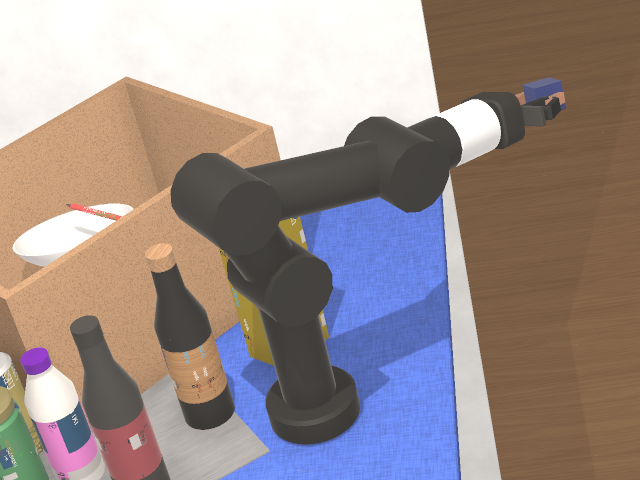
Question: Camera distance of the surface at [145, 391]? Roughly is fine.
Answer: 1.6 m.

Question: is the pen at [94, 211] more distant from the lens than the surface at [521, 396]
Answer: No.

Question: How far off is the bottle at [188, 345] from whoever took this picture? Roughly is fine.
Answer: 1.5 m.

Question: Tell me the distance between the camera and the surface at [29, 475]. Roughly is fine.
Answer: 1.5 m.

